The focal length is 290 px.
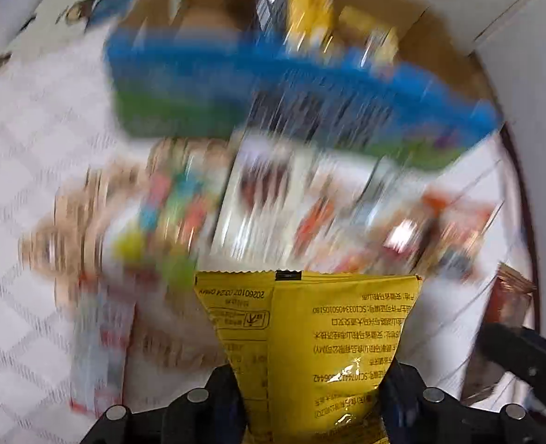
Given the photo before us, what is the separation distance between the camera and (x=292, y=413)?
7.4cm

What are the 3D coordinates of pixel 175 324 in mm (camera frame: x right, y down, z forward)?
(-81, 79, 212)

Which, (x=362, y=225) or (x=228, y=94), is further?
(x=362, y=225)

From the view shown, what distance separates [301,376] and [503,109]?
2286 mm

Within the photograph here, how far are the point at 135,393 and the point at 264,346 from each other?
19.5 centimetres

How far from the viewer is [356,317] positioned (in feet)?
0.26

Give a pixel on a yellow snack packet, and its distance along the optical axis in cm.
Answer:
(311,355), 7.6 cm

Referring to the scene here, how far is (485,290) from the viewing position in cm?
25.7

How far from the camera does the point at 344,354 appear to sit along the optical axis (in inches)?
2.99

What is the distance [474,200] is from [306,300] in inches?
12.00

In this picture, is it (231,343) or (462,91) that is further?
(462,91)

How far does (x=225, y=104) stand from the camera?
21.2cm

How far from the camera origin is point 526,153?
4.263ft

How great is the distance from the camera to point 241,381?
0.08m

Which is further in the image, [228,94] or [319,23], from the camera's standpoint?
[319,23]

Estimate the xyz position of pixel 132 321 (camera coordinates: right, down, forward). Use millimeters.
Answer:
(-119, 76, 206)

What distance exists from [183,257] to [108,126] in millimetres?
146

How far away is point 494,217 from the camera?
285 mm
